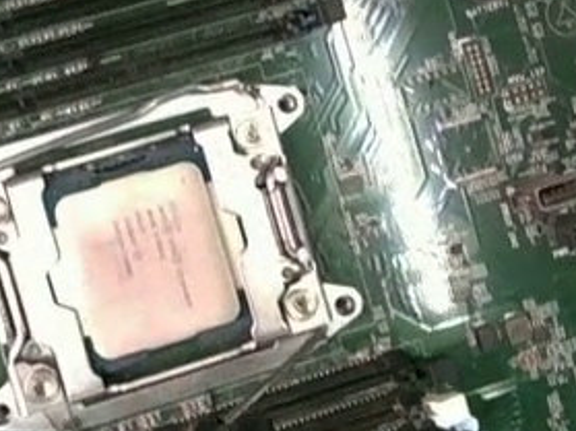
From where the picture was taken, the metal-framed socket seen at <42, 384> is about 20.6 cm away.
From the look of it, the green motherboard seen at <494, 248> is 23.8 cm from the camera.
The image puts the cpu seen at <147, 248> at a depth of 20.6 cm.
The camera is separated from pixel <98, 77> by 20.7 cm.
